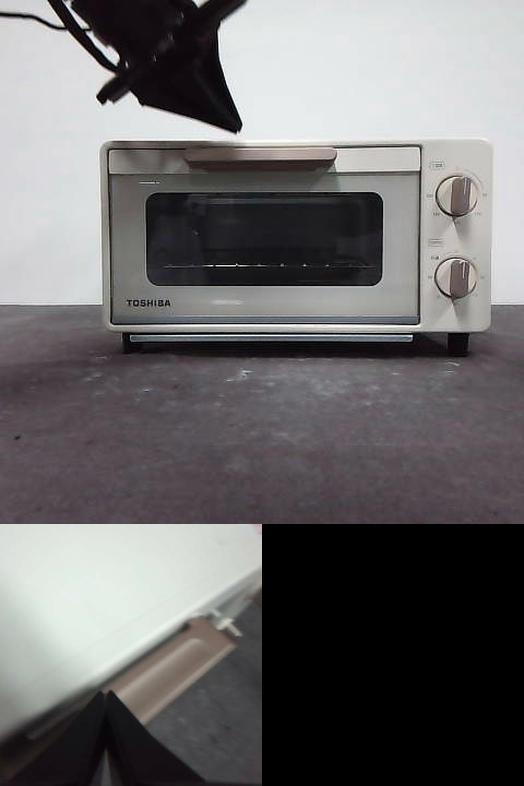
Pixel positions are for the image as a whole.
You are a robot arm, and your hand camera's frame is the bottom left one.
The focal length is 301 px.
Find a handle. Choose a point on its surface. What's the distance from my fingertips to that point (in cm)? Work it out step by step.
Where the fingertips would meet: pixel (108, 699), depth: about 12.3 cm
Handle: pixel (174, 667), depth: about 15.7 cm
Forward = object depth - fingertip depth = 15.7 - 12.3 = 3.4 cm
Right of the fingertips: about 3.5 cm
Down from the fingertips: about -0.8 cm
Total distance = sqrt(forward^2 + right^2 + down^2) = sqrt(3.4^2 + 3.5^2 + (-0.8)^2) = 4.9 cm
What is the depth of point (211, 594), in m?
0.17
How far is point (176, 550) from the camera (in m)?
0.19
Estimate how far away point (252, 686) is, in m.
0.39
